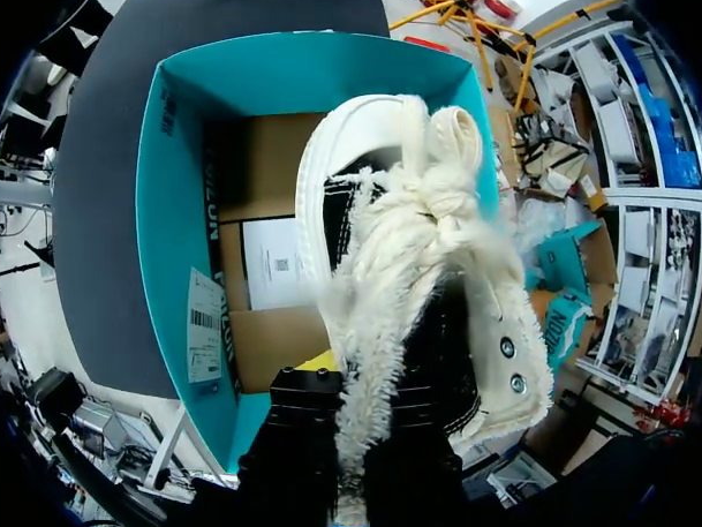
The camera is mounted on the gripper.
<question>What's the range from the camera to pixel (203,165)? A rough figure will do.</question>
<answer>approximately 225mm</answer>
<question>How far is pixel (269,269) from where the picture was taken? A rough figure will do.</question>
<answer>approximately 297mm</answer>
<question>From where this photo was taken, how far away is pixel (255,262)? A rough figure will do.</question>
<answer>approximately 292mm</answer>
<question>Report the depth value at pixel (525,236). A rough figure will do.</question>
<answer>approximately 1052mm</answer>
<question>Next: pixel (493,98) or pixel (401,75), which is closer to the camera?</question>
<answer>pixel (401,75)</answer>
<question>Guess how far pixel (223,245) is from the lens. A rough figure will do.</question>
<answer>approximately 279mm</answer>
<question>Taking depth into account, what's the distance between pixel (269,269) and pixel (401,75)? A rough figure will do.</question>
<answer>approximately 273mm</answer>
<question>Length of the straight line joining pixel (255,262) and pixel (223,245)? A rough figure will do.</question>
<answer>approximately 49mm</answer>
